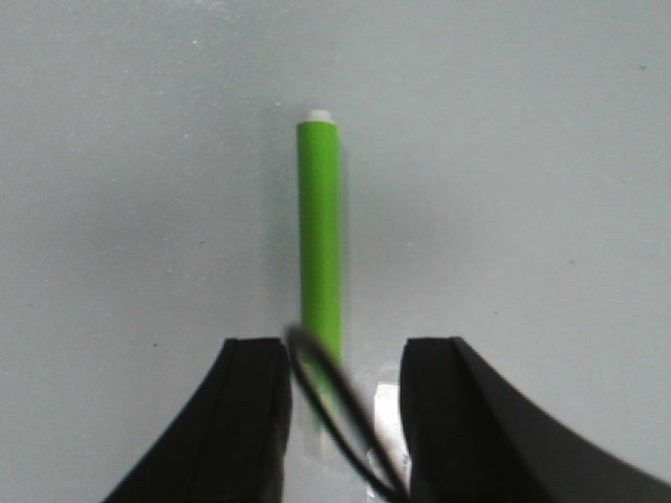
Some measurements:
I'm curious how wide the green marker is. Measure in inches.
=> 0.6
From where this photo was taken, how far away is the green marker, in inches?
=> 7.9
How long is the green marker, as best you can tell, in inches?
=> 3.7
